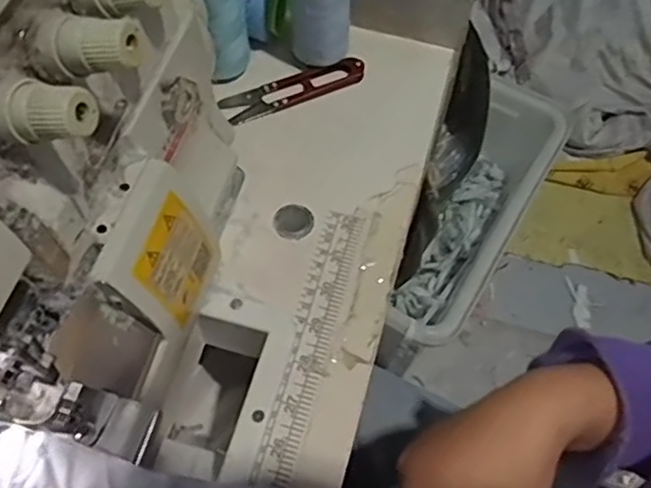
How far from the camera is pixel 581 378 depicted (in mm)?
359

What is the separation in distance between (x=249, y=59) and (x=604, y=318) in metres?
1.02

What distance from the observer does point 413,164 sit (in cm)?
45.8

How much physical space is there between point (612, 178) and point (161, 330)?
130.3 centimetres

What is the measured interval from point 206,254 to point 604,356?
23.9 centimetres

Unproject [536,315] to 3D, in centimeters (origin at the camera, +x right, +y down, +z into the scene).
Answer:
(41.4, 14.1, 127.5)

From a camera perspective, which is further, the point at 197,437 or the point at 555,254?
the point at 555,254

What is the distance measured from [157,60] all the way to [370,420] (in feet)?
1.26

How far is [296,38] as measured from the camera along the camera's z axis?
477 millimetres

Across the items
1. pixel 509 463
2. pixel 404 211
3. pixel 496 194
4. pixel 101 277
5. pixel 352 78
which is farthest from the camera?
pixel 496 194

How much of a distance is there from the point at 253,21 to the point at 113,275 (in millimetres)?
264

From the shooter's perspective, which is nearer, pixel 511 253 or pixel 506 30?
pixel 511 253

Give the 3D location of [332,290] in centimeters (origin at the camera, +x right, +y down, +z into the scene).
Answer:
(0.5, 2.9, 41.2)

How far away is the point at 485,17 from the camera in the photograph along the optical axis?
4.756 feet

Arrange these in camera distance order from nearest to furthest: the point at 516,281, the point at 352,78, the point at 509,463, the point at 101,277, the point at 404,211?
the point at 101,277 → the point at 509,463 → the point at 404,211 → the point at 352,78 → the point at 516,281

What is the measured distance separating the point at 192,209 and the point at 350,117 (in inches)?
7.09

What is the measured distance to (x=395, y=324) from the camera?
0.86m

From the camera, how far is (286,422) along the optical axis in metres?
0.37

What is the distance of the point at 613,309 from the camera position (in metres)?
1.27

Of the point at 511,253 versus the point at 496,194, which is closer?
the point at 496,194

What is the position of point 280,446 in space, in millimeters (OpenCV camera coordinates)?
(-25, 113, 363)

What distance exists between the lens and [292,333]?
0.40 metres

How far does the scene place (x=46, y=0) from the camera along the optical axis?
25.1 centimetres
